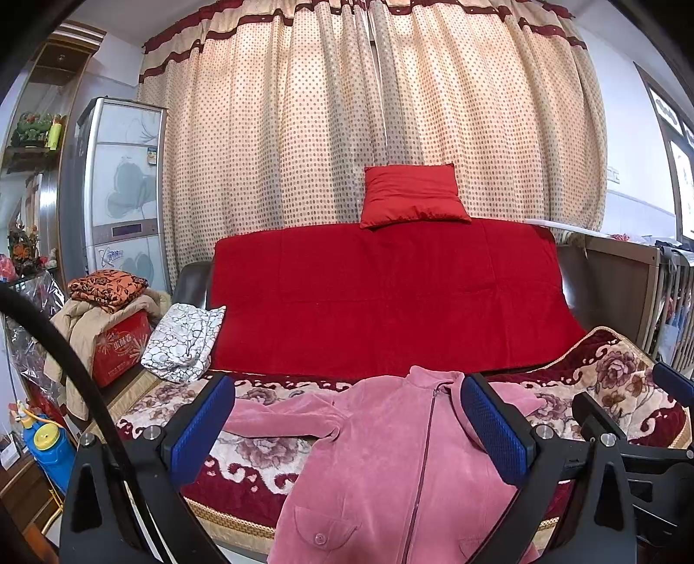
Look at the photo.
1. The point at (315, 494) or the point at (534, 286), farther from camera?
point at (534, 286)
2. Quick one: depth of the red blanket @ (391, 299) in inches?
33.3
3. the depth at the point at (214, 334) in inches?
34.3
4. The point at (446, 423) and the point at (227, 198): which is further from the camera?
point at (227, 198)
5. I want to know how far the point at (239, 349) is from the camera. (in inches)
33.6
